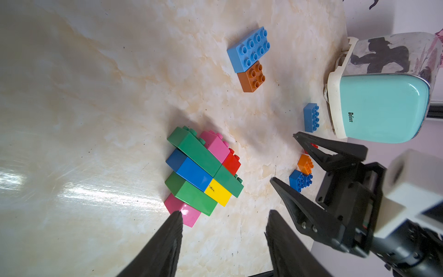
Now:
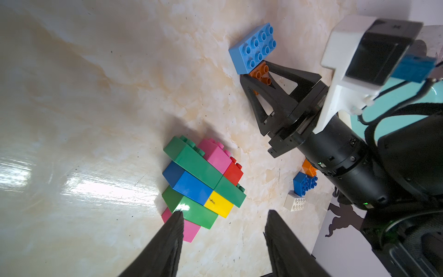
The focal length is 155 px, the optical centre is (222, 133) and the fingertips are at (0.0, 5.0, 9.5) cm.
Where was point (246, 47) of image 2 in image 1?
[242, 48]
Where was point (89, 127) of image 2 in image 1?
[102, 113]
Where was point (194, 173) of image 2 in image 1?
[195, 159]
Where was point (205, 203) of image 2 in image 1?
[206, 189]
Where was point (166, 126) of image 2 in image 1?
[170, 117]
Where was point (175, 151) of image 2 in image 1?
[178, 138]
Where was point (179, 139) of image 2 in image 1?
[182, 128]
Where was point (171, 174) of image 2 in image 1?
[174, 161]
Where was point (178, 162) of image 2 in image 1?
[180, 147]
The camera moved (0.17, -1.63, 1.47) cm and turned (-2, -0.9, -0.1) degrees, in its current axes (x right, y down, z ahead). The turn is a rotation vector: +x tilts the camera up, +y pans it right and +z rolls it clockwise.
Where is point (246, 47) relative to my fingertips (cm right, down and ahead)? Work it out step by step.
Match in image 1: (242, 48)
Lens distortion: small
With the camera's turn undone = (242, 48) rotated by (2, 0.9, 0.1) degrees = (245, 41)
Parallax in y = 41 - 47 = -6 px, too small to triangulate
Depth by eye ≈ 17.5 cm
Right of the camera ≈ 2.7 cm
Down from the camera ≈ -9.0 cm
Offset = (right, down, depth) - fingertips = (2.7, -9.0, 17.5) - (0.0, 5.0, 9.5) = (2.7, -14.0, 8.0) cm
Between the fingers? no
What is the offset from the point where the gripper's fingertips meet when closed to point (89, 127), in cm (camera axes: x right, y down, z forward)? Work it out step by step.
Match in image 1: (102, 113)
Lens distortion: small
With the camera's turn undone = (102, 113) rotated by (2, 0.9, 0.1) degrees = (105, 108)
Parallax in y = 108 - 127 = -19 px
Pixels from centre = 108 - 133 = -25 px
Depth = (focal length * move down - pixels from centre * move ahead) / parallax = (155 * (-1.63) - (-25) * 1.47) / (-19) = (-252.65 - (-36.75)) / (-19) = -215.9 / (-19) = 11.4 cm
Right of the camera = (x - centre x) * depth / focal length = (89 - 222) * 11.4 / 155 = -9.8 cm
Down from the camera = (y - centre y) * depth / focal length = (127 - 133) * 11.4 / 155 = -0.4 cm
Offset = (right, down, depth) - fingertips = (-9.8, -0.4, 11.4) - (0.0, 5.0, 9.5) = (-9.8, -5.4, 1.9) cm
Between the fingers? no
